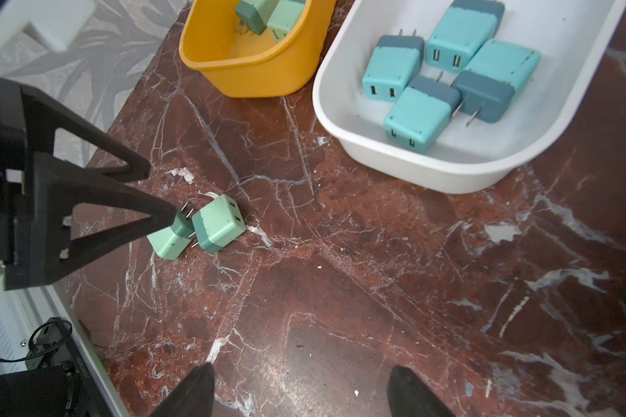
Gust hitting the white storage box at x=568, y=29 on its outward-facing side: would it move right or left in the photo? -> left
Would it be wrong to say the gripper is to the left of the light blue plug at x=418, y=118 in the wrist camera image? -> no
In a list sorted by decreasing x-coordinate, would an object exactly at the image centre come before or after the white storage box at x=568, y=29? -> after
From the camera's view, is it false that the light blue plug at x=418, y=118 is to the left of the gripper? -> yes
